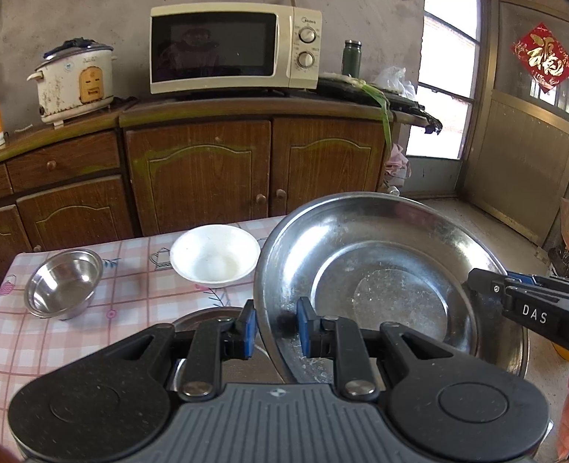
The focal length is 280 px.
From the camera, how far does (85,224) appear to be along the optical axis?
630mm

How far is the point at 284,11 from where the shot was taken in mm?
565

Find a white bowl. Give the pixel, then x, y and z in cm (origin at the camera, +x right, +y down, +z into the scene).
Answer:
(214, 255), at (-12.9, 4.4, 50.0)

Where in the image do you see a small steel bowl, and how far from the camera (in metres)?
(64, 283), 0.383 metres

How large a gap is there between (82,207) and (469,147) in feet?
8.043

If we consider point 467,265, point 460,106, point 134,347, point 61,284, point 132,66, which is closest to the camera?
point 134,347

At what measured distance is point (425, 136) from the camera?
1.692 metres

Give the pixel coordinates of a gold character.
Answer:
(544, 57)

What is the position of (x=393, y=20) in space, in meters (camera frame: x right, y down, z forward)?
(0.549, -1.066, 1.004)

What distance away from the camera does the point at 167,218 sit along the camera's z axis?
0.710 metres

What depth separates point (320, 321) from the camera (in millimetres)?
108

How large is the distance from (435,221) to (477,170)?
218.9 cm

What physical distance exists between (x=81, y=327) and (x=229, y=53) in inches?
27.37

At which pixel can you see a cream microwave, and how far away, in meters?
(233,49), 0.599 meters

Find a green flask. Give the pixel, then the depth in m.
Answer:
(351, 59), 0.841 m

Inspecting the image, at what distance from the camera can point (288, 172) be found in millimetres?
758

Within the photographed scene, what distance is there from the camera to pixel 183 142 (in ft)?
2.045

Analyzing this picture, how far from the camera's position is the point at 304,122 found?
0.695m

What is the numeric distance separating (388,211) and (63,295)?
0.525 meters

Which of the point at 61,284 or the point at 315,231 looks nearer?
the point at 315,231

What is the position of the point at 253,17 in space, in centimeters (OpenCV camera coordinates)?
(-7.9, -56.0, 55.8)

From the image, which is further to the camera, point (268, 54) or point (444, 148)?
point (444, 148)

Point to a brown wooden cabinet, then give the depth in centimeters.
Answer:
(200, 175), 68.3 centimeters
